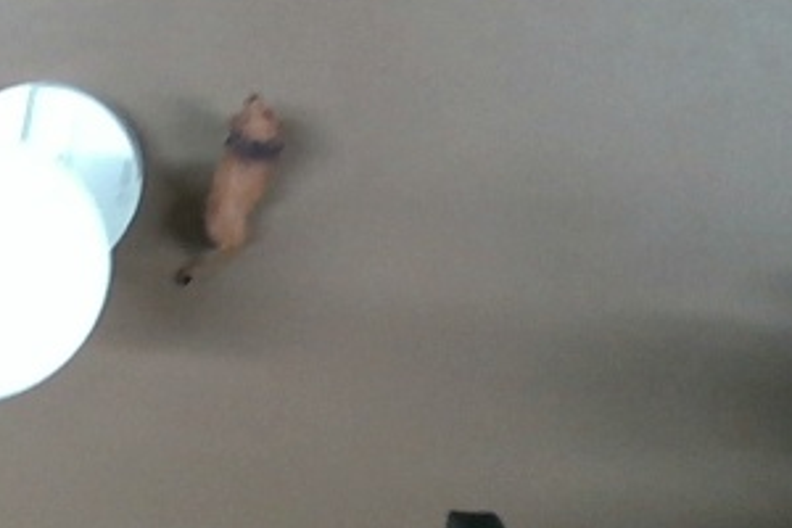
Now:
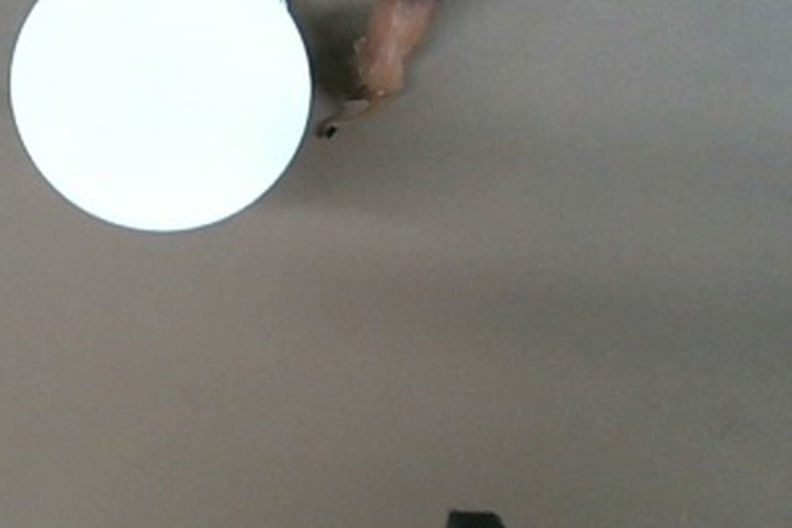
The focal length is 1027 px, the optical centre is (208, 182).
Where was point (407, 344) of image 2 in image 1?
[268, 479]
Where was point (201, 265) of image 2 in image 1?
[70, 405]
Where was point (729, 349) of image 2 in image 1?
[576, 479]
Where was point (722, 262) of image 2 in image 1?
[562, 396]
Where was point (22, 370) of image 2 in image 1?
out of view
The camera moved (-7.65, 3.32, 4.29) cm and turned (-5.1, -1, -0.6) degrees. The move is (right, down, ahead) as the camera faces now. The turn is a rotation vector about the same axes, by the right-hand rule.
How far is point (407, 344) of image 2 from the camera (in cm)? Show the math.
Same point in image 1: (268, 479)
Lens distortion: small
Without the rotation = (268, 479) rotated by (5.1, 1, 0.6) degrees = (282, 383)
Shift in x = 282 - 407 = -125 px
Pixels from centre = 282 - 208 = 74 px
Depth = (focal length * move right - pixels from centre * move ahead) / shift = (1027 * (-7.65) - 74 * 4.29) / (-125) = (-7856.55 - 317.46) / (-125) = -8174.01 / (-125) = 65.4 cm
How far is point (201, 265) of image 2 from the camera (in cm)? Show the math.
Same point in image 1: (70, 405)
Lens distortion: small
Without the rotation = (70, 405) rotated by (5.1, 1, 0.6) degrees = (88, 309)
Shift in x = 88 - 201 = -113 px
Pixels from centre = 88 - 208 = -120 px
Depth = (focal length * move right - pixels from centre * move ahead) / shift = (1027 * (-7.65) - (-120) * 4.29) / (-113) = (-7856.55 - (-514.8)) / (-113) = -7341.75 / (-113) = 65.0 cm
